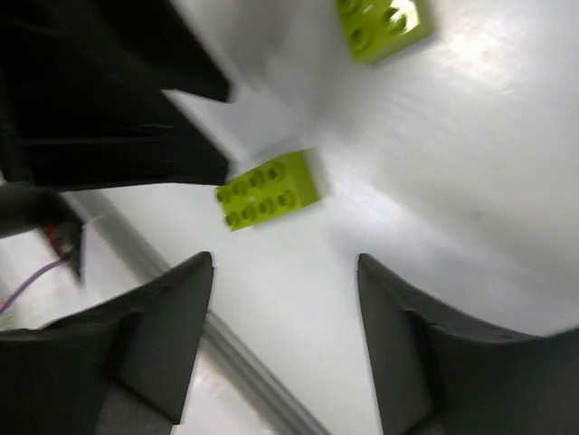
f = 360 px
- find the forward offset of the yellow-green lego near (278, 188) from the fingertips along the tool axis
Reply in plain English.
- The approach-axis offset between the TCP and the yellow-green lego near (278, 188) is 6.0cm.
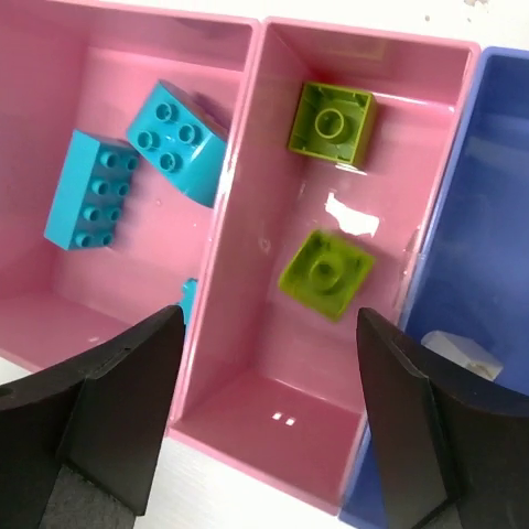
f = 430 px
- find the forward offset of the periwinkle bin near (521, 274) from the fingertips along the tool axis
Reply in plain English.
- The approach-axis offset between the TCP and the periwinkle bin near (521, 274) is 3.9cm.
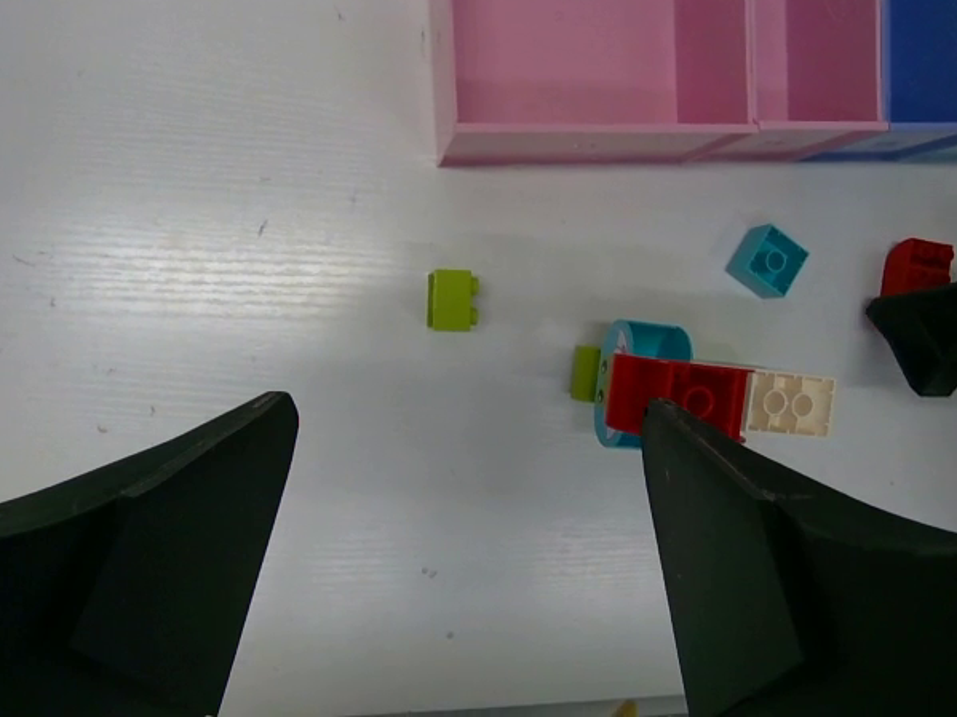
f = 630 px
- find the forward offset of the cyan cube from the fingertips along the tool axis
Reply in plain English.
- The approach-axis offset between the TCP and the cyan cube is 18.8cm.
